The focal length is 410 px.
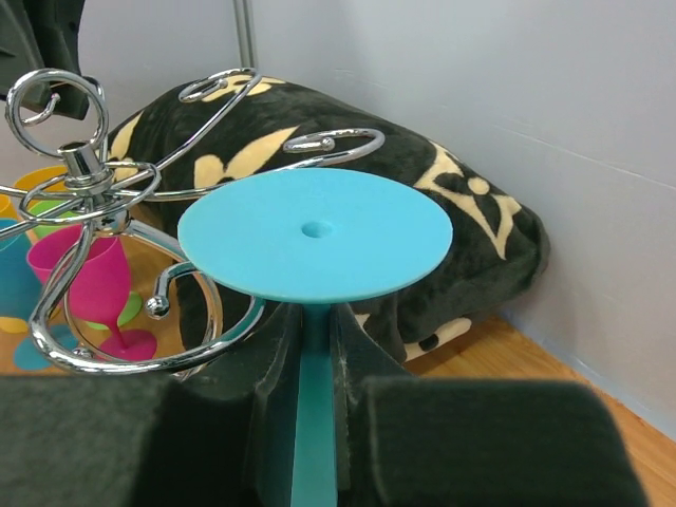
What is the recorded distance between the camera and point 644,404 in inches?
17.27

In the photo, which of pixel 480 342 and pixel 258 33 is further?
pixel 258 33

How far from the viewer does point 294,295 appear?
3.45 inches

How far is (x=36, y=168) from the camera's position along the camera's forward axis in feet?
2.648

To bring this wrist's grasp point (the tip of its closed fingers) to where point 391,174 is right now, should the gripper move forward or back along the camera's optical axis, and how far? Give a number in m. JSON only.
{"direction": "forward", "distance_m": 0.234}

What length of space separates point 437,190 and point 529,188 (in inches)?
5.64

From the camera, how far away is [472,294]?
0.418 meters

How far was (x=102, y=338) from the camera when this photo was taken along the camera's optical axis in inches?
20.86

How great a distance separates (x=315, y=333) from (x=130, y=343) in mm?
483

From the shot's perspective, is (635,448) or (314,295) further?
(635,448)

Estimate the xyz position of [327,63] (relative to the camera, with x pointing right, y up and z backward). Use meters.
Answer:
(-0.012, 0.324, -0.710)

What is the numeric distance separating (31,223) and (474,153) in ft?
1.554

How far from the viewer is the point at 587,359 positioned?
0.482 meters

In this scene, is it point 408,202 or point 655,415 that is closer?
point 408,202

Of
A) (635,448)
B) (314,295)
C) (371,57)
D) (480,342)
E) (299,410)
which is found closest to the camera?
(314,295)

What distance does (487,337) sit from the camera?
532 millimetres

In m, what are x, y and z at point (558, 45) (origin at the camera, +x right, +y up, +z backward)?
(0.216, 0.198, -0.393)

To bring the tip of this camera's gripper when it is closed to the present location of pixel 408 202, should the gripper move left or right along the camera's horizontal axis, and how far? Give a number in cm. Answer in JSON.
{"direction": "right", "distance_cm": 2.9}

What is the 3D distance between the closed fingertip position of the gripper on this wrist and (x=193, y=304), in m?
0.266

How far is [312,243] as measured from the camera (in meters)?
0.107

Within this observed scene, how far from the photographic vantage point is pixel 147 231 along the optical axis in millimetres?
199

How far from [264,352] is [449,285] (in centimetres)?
34.2

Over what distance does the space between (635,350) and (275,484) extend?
1.591 ft

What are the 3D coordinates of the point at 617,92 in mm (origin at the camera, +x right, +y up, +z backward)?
(254, 142, -365)

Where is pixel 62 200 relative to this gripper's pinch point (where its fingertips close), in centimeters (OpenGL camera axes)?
(-11.6, 4.2, -3.5)

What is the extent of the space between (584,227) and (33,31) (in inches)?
19.89

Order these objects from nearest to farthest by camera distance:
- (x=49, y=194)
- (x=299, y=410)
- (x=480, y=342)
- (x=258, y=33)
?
(x=299, y=410), (x=49, y=194), (x=480, y=342), (x=258, y=33)
